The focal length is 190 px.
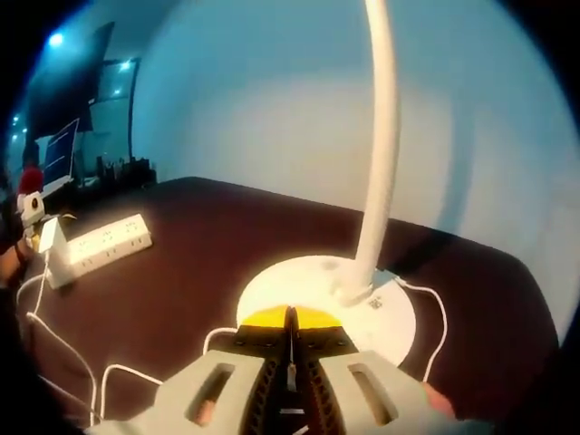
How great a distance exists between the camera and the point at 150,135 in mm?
1055

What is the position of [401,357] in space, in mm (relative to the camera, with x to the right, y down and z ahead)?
(74, 92, 87)

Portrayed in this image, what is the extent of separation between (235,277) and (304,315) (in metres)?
0.11

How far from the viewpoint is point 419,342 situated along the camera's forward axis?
0.10m

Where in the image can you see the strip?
[95, 245]

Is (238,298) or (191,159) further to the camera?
(191,159)

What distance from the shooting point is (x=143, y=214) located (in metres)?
0.34

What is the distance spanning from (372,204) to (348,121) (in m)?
0.31

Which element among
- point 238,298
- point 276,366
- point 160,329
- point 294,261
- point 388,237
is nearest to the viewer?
point 276,366

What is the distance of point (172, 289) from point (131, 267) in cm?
8.4

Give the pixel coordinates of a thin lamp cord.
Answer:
(60, 337)

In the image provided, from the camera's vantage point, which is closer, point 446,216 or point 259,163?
point 446,216

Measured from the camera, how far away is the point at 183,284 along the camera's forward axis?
0.17 metres

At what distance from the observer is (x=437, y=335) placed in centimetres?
10.4

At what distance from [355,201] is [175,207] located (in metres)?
0.41

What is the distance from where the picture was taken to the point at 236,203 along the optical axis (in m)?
0.41

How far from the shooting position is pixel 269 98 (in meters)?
0.44

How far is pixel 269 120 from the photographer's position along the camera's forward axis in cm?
46.2

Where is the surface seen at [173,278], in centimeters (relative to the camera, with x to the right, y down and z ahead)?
(-12.7, 6.3, 17.1)
